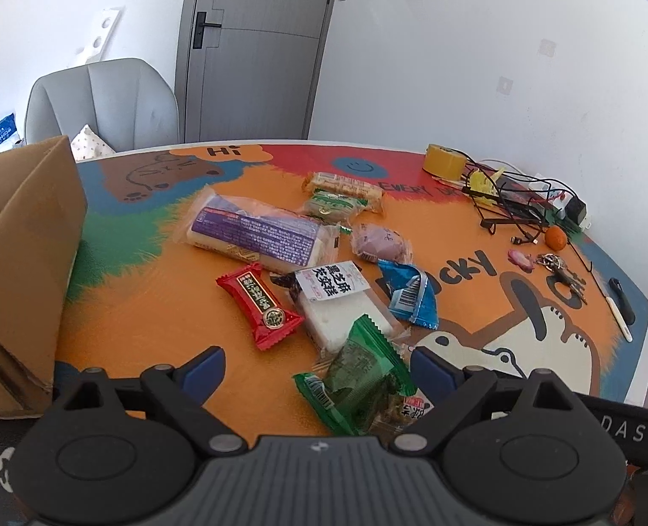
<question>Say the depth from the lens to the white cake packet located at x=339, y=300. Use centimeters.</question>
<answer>about 20.0 cm</answer>
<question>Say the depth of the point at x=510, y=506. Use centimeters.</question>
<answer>about 3.5 cm</answer>
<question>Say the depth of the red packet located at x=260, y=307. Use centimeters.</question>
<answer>about 19.2 cm</answer>
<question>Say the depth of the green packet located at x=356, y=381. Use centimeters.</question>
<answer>about 14.8 cm</answer>
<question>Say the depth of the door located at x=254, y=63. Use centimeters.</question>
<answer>about 151.4 cm</answer>
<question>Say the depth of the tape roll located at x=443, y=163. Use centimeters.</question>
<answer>about 52.1 cm</answer>
